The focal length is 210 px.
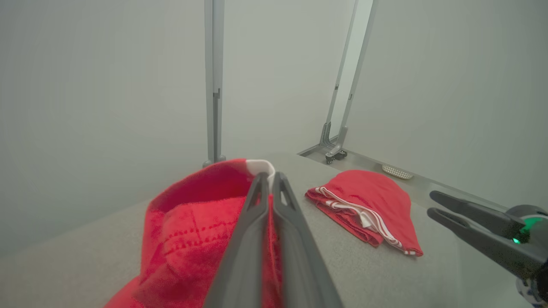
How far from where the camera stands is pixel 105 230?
28.8 centimetres

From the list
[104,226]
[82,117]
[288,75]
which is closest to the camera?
[104,226]

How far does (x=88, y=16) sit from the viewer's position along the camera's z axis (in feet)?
1.339

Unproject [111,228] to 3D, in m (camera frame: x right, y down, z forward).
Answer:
(-0.232, 0.091, 0.292)

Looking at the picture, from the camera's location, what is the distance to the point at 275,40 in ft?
2.728

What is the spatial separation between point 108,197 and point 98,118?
0.232 metres

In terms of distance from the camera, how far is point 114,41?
0.462 metres

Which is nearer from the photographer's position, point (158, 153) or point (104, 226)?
point (104, 226)

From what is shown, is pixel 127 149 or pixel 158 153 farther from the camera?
pixel 158 153

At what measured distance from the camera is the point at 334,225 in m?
0.380

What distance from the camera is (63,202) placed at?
1.636 feet

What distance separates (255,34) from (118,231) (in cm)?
75.1

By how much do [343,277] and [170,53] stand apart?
0.663m

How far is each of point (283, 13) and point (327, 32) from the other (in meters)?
0.343

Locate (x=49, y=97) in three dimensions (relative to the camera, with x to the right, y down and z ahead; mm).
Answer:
(-468, -139, 410)

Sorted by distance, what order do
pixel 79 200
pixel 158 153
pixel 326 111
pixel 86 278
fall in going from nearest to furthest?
pixel 86 278
pixel 79 200
pixel 158 153
pixel 326 111

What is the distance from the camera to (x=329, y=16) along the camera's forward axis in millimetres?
1006

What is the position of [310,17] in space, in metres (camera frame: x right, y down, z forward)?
(0.161, -0.654, 0.919)

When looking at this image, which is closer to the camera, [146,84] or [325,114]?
[146,84]

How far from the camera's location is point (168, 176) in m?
0.718

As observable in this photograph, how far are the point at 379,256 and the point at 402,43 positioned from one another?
3.100 ft

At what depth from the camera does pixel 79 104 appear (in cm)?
45.7

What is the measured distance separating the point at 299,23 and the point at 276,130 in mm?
482
